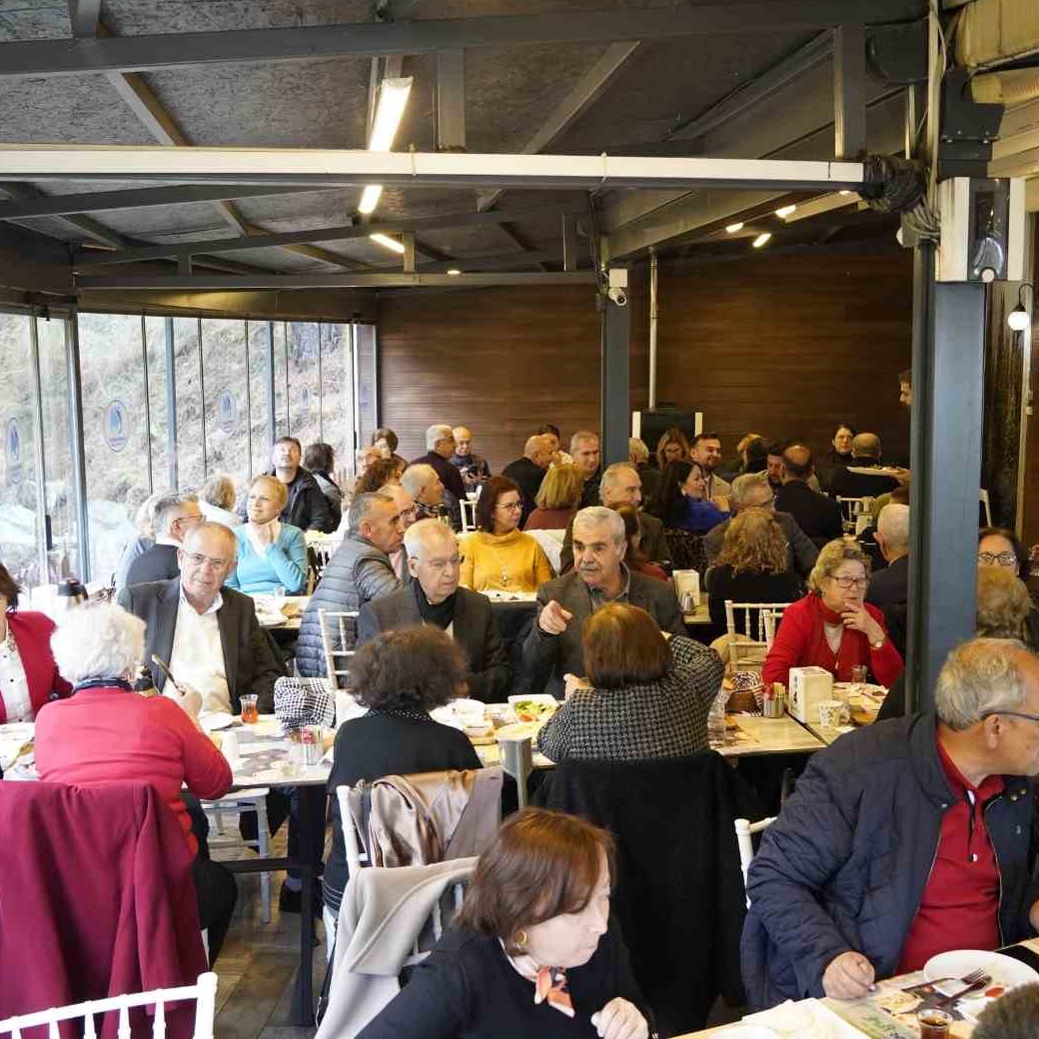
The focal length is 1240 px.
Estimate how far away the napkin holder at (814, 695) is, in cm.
457.4
